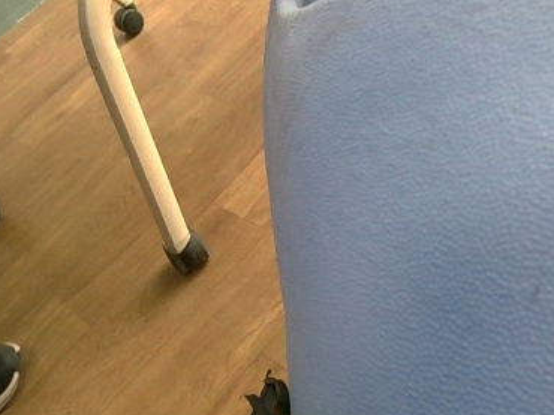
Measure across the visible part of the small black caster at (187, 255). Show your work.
Actual size ≈ 4.4 cm
Edges: (175, 266), (203, 243)
Size in pixels = sqrt((203 - 175)^2 + (266 - 243)^2) = 36 px
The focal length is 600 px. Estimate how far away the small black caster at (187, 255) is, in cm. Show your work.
Distance from the camera = focal length * actual size / size in pixels = 600 * 4.4 / 36 = 73.3 cm
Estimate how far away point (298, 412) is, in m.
0.08
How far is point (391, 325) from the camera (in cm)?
6.6
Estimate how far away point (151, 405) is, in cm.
68.2
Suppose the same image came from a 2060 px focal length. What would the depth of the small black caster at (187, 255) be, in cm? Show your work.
Distance from the camera = focal length * actual size / size in pixels = 2060 * 4.4 / 36 = 251.8 cm
